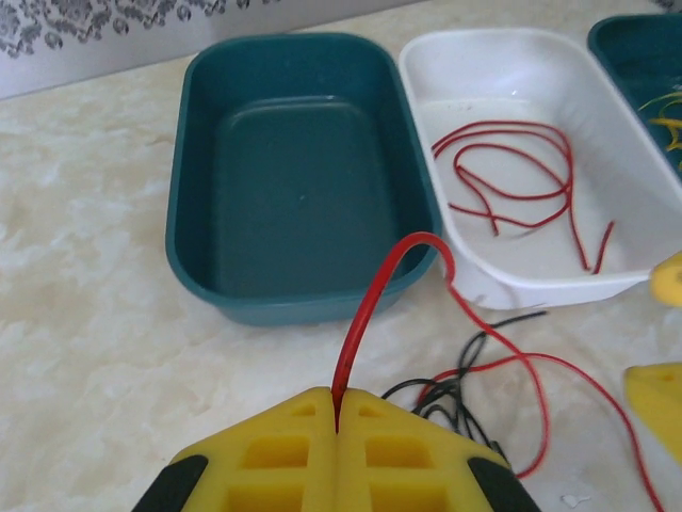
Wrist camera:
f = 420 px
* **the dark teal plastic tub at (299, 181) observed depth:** 35 cm
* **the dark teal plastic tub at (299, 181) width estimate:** 16 cm
